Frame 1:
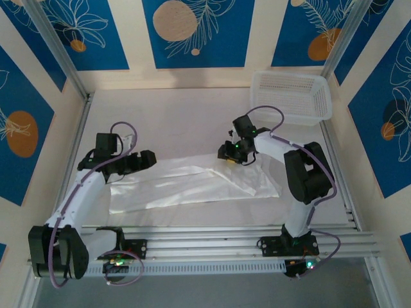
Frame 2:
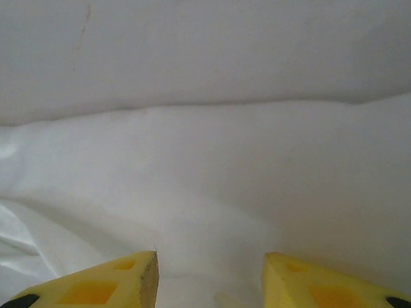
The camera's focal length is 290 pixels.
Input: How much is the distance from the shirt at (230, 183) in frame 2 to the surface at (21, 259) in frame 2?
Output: 22.2 centimetres.
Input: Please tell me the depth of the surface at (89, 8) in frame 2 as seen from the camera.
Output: 13.3 centimetres.
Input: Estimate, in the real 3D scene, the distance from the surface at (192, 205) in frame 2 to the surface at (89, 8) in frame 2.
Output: 10.2 centimetres.
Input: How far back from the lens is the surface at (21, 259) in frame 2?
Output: 24.1 centimetres.
